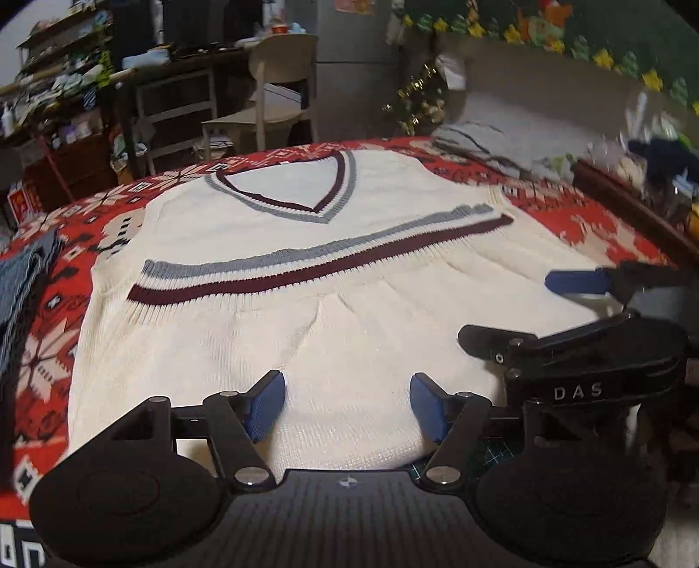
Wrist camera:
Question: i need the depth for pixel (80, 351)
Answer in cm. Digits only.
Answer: 15.8

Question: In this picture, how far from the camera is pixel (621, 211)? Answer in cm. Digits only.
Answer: 58.3

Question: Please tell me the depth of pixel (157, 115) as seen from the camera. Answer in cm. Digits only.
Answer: 129.8

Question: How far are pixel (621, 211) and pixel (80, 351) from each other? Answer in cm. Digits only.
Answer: 99.8

